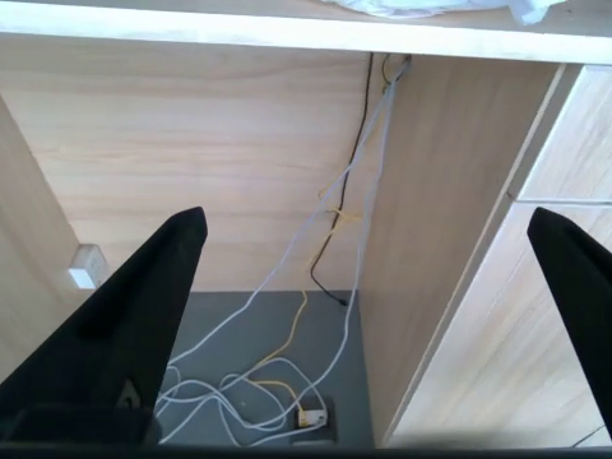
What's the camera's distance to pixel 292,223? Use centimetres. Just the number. 107.6
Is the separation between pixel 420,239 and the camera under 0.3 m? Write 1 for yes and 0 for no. 0
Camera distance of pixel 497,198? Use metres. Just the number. 0.402
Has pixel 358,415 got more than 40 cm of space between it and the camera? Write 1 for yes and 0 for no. 1
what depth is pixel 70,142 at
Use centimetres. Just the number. 91.4
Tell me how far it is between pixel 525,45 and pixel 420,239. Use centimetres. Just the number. 40.3
